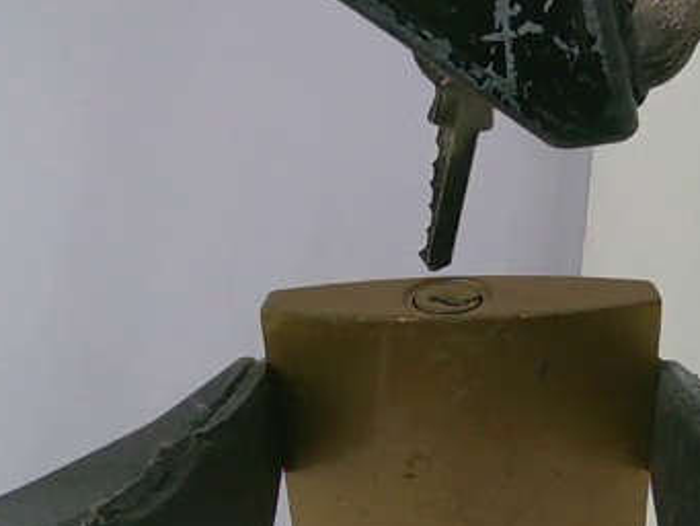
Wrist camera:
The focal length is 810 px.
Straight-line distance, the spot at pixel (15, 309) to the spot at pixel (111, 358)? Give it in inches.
roughly 2.9 inches
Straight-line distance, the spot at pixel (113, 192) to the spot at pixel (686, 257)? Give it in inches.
roughly 16.6 inches
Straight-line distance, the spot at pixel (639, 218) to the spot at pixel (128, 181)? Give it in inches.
roughly 15.4 inches
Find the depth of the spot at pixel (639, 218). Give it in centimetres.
roughly 59.5 centimetres
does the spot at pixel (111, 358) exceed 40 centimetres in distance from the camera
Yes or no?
yes
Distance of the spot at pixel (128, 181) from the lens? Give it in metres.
roughly 0.641 metres
